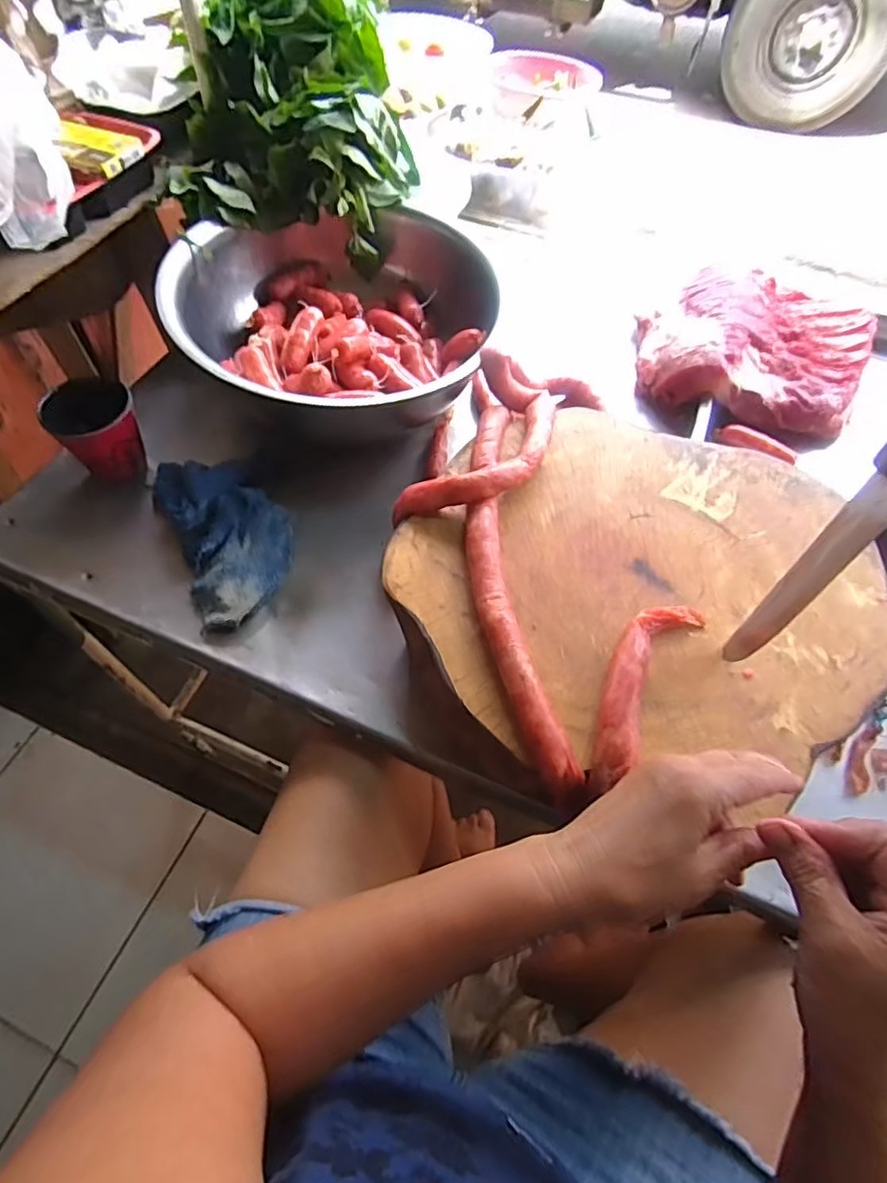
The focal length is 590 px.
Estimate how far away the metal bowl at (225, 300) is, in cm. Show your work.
Edge pixels: (157, 315), (499, 315)
Real size ≈ 40.6 cm
Size in the image = 499 - 157 = 342 px
Distance from the camera = focal length * real size / size in the image = 590 * 40.6 / 342 = 70.0 cm
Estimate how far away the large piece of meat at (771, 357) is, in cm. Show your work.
Edge pixels: (635, 351), (873, 349)
Real size ≈ 30.7 cm
Size in the image = sqrt((873 - 635)^2 + (351 - 349)^2) = 238 px
Distance from the camera = focal length * real size / size in the image = 590 * 30.7 / 238 = 76.1 cm
